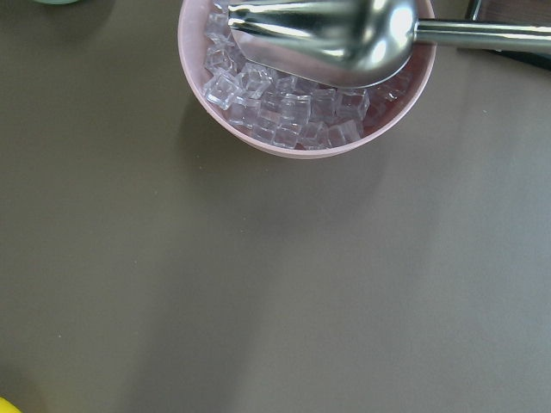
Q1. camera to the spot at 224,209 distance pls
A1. 0.387 m.

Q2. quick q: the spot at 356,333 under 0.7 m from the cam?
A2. Yes.

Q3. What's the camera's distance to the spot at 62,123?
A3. 0.408 m.

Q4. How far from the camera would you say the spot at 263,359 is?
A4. 0.361 m.

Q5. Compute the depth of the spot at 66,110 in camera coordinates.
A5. 0.410 m.

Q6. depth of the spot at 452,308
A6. 0.364 m.

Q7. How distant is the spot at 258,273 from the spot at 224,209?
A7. 0.070 m.

